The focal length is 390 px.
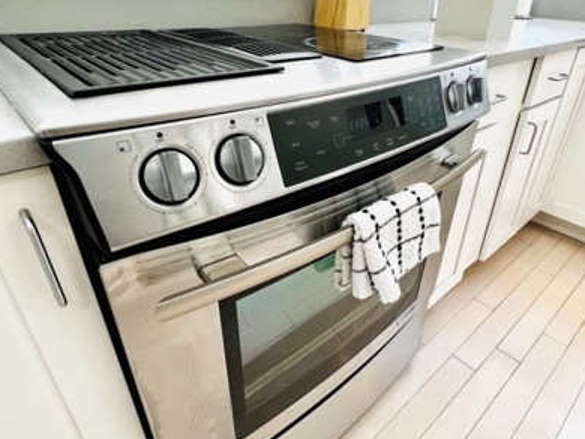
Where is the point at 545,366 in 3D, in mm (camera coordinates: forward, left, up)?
(1198, -826, -475)

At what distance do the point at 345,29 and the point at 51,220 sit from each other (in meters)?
0.88

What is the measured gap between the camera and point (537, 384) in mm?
1149

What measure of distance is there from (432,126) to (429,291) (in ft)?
1.79

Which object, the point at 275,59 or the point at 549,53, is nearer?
the point at 275,59

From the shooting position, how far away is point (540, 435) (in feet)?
3.35

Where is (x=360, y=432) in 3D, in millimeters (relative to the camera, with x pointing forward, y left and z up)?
(1066, -194, -578)

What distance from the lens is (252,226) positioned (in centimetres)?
48

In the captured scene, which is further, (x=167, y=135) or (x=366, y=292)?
(x=366, y=292)

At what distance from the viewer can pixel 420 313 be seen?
1056mm

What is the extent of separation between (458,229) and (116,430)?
966mm

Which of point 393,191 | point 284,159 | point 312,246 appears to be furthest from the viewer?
point 393,191

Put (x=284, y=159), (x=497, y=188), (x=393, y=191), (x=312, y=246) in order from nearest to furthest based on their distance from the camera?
(x=284, y=159) < (x=312, y=246) < (x=393, y=191) < (x=497, y=188)

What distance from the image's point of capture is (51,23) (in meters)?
0.81

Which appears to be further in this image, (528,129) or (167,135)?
(528,129)

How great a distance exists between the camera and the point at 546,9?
1.94m

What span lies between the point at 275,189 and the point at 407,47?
554mm

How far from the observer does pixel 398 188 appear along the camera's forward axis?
2.13 feet

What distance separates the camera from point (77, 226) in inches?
17.0

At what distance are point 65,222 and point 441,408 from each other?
3.59ft

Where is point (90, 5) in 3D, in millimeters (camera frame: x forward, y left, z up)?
(833, 416, 452)

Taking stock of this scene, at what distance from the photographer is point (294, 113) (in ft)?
1.52

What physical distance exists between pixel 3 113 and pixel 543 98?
1374 millimetres
